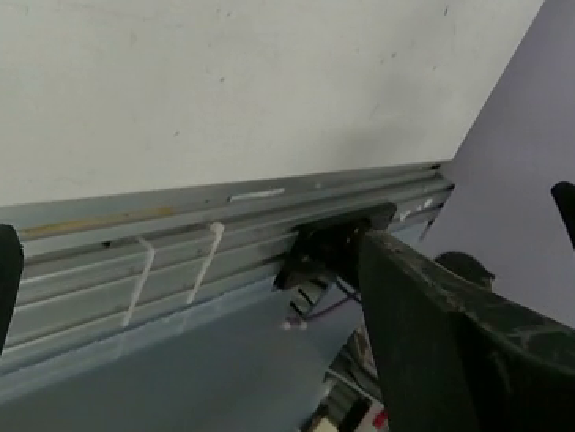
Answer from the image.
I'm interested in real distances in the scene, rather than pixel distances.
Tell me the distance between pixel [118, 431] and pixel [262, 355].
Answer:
approx. 20.8 cm
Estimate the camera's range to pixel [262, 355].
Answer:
approx. 67.1 cm
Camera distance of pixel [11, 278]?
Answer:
approx. 14.2 cm
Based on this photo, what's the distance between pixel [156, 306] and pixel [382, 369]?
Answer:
approx. 31.4 cm
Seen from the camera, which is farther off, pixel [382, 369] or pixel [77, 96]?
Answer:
pixel [77, 96]
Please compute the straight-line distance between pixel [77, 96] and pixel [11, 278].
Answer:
approx. 13.3 cm
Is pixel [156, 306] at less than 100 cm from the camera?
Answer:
yes
